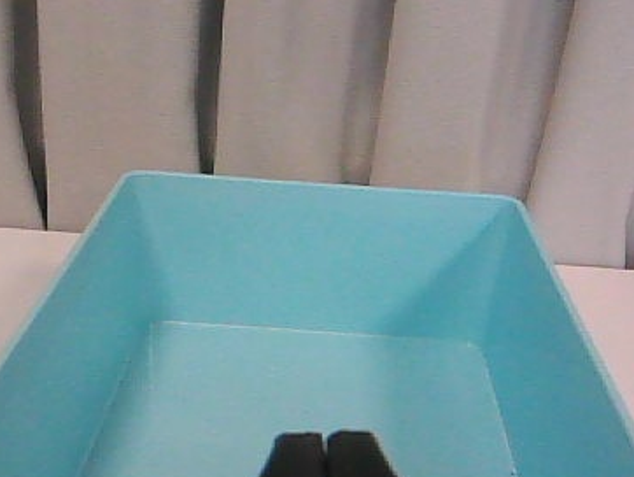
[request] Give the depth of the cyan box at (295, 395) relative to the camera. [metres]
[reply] 0.495 m
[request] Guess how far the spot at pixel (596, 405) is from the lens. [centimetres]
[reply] 34.1 cm
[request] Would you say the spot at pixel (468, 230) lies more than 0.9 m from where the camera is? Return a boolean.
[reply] false
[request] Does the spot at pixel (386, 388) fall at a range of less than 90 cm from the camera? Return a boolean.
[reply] true
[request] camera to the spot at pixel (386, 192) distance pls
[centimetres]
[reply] 52.1 cm
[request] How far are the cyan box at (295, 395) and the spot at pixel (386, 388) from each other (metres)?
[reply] 0.055 m
